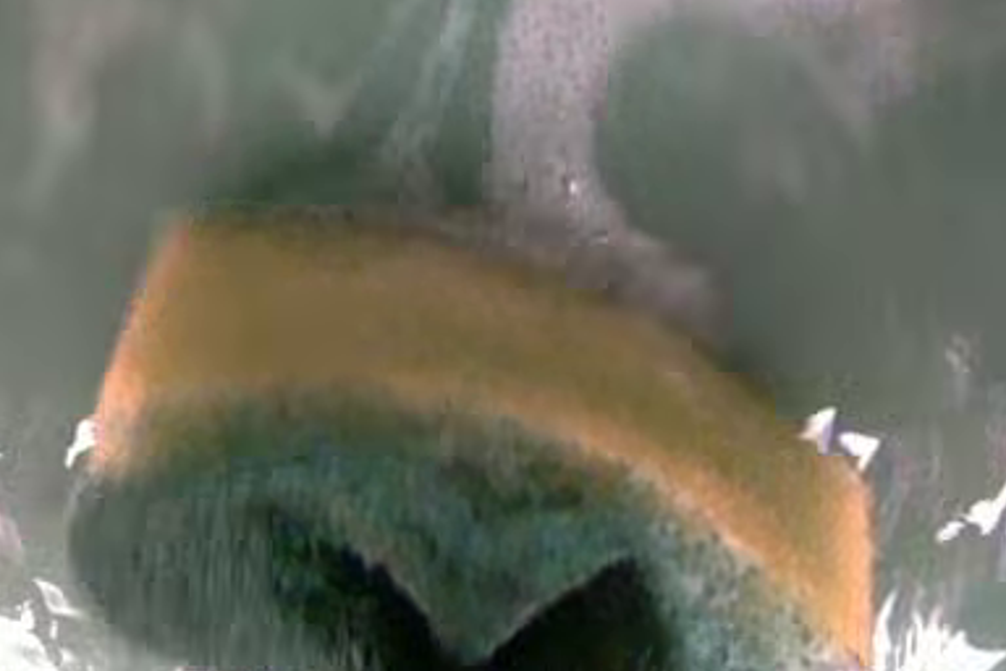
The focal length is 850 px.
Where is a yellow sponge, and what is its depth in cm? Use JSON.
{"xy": [467, 449], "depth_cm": 7.1}
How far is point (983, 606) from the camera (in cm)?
9.6
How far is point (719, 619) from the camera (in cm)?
7.7
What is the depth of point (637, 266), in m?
0.08
